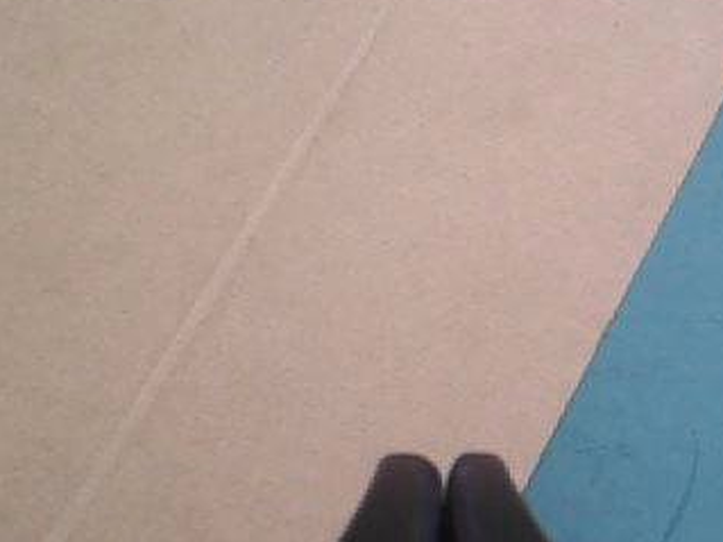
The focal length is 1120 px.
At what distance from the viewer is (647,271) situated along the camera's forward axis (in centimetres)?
30.4

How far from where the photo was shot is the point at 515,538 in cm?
9.9

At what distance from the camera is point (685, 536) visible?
11.26 inches

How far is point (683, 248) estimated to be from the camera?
0.305 meters

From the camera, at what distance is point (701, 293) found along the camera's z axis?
302 millimetres

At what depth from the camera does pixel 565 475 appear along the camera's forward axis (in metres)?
0.292
